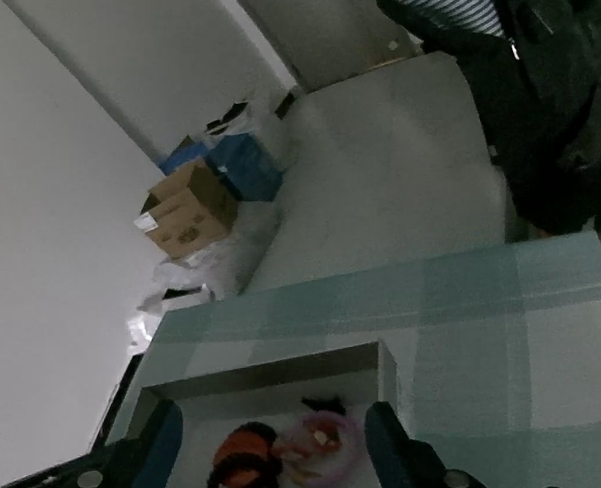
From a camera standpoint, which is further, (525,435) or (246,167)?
(246,167)

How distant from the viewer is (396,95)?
1650 mm

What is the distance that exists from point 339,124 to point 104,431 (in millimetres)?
1629

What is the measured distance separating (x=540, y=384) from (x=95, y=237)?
3.928 feet

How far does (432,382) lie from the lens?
0.192m

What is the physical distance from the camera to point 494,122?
35.3 cm

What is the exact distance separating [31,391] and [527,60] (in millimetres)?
1228

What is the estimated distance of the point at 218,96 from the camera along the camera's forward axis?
5.782 feet

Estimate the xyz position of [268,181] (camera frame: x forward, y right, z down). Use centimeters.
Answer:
(144.0, -12.3, -25.2)

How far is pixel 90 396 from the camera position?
897 mm

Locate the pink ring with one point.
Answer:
(326, 459)

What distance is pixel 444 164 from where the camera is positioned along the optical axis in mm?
1065

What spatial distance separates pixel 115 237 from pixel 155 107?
0.637 m

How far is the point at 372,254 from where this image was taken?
0.944 metres

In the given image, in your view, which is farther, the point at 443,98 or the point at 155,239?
the point at 443,98

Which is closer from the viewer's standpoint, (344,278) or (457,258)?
(457,258)

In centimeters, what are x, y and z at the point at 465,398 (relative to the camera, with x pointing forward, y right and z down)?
(17.3, 9.5, 8.1)

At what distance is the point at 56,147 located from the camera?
0.965m
